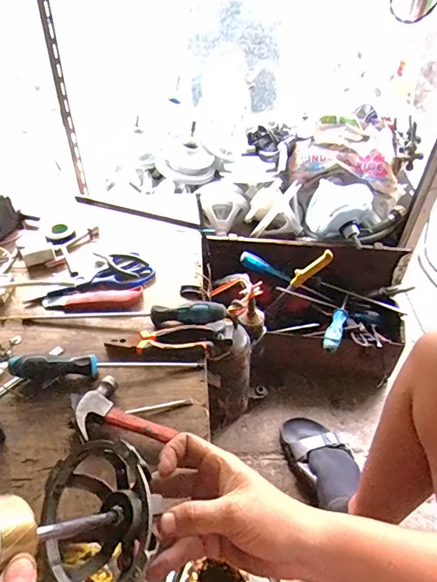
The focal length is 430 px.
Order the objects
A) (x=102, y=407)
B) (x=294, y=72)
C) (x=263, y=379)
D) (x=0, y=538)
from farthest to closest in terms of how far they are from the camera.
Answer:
(x=294, y=72) > (x=263, y=379) > (x=102, y=407) > (x=0, y=538)

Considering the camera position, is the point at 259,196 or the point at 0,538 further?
the point at 259,196

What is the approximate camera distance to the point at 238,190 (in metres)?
1.029

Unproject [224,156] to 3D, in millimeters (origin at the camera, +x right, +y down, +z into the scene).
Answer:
(16, -328, 1040)

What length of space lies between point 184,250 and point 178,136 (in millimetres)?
398

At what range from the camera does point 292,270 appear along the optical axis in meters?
0.955

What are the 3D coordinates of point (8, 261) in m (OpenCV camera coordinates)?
(-0.367, -0.051, 0.748)

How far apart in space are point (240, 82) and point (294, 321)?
65.9cm

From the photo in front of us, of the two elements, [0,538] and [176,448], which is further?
[176,448]

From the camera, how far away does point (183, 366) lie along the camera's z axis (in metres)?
0.601

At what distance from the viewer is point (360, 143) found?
37.86 inches

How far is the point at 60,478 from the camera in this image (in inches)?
12.78

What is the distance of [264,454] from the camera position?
85.3 centimetres

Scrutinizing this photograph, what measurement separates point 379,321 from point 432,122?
484 millimetres

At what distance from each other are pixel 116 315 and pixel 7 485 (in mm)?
270

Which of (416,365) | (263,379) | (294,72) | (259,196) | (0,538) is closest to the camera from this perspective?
(0,538)

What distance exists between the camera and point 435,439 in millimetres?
456

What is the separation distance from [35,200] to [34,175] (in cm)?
11.0

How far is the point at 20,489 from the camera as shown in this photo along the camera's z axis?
48.2 cm

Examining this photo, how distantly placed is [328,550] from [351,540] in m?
0.018

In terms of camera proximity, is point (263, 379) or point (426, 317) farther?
point (426, 317)

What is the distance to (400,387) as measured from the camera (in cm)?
49.8

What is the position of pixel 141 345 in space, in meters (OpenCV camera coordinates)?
(-0.110, 0.078, 0.615)
